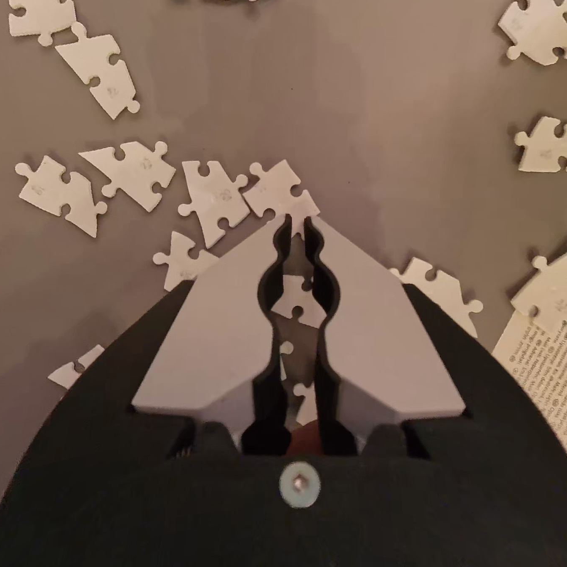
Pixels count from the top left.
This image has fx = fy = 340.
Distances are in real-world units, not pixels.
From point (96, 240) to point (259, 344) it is 123 mm.
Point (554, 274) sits 145 mm from the camera.
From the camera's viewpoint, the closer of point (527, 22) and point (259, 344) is point (259, 344).
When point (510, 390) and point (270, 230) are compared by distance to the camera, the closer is point (510, 390).
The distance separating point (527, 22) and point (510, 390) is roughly 161 mm.
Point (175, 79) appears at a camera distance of 150 mm.
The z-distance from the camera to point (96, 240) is 163 mm.
